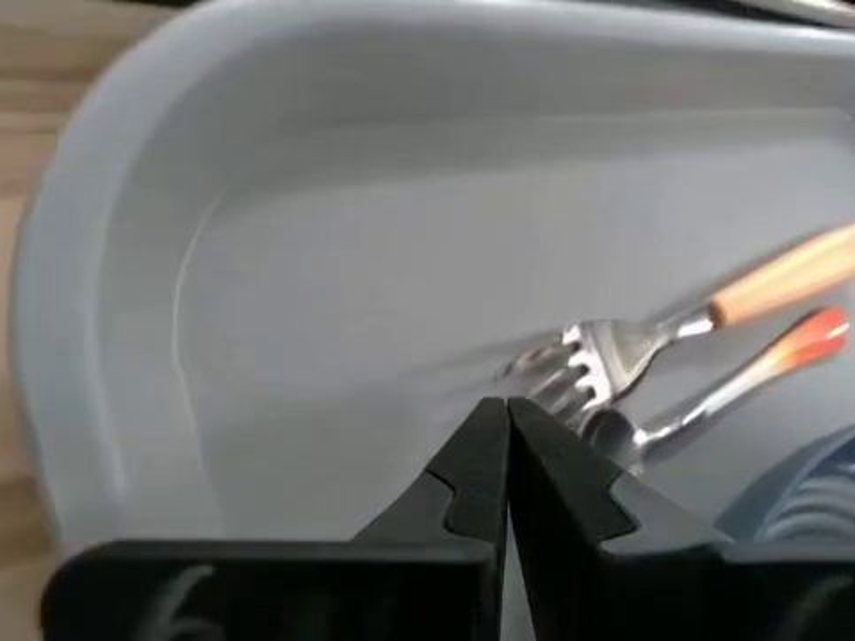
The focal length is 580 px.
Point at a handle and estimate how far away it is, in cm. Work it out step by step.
Pixel: (843, 251)
Endpoints: (790, 252), (808, 297)
Size in the image = √((808 - 790)² + (297 - 252)²) = 48 px
Physical size ≈ 1.7 cm
Depth = focal length × physical size / size in the image = 580 × 1.7 / 48 = 20.5 cm
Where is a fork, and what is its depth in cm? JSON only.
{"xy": [574, 373], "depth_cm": 14.3}
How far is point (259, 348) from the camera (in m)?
0.11
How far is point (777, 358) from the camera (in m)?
0.20
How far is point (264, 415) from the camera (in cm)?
10.6
